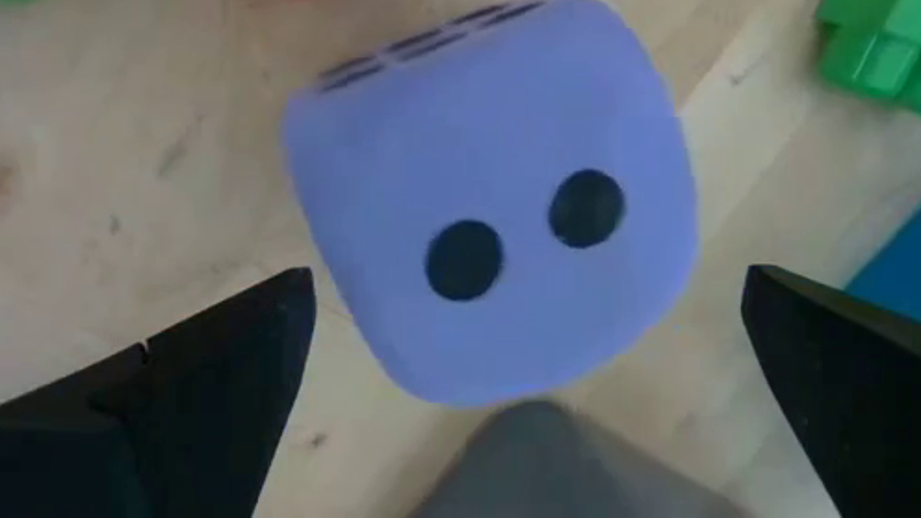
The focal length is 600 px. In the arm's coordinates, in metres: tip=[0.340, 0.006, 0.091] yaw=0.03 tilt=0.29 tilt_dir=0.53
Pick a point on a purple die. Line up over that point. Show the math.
Purple die: pixel (489, 158)
Where the gripper would land: (503, 260)
Gap right in the image ≈ -0.003 m
Gap up in the image ≈ 0.022 m
Image right, in the arm's axes = (cos(yaw), sin(yaw)) = (cos(0.03), sin(0.03)) = (1.000, 0.030)
Image up, in the arm's axes = (-sin(yaw), cos(yaw)) = (-0.030, 1.000)
Move = gap right × image right + gap up × image up = -0.003 × (1.000, 0.030) + 0.022 × (-0.030, 1.000) = (-0.004, 0.022) m
Goal = tip + move = (0.340, 0.006) + (-0.004, 0.022) = (0.336, 0.028) m
Length of the move = √((-0.004)² + 0.022²) = 0.022 m
Lined up before the move (within 0.02 m)? 0.022 ≥ 0.02, so no
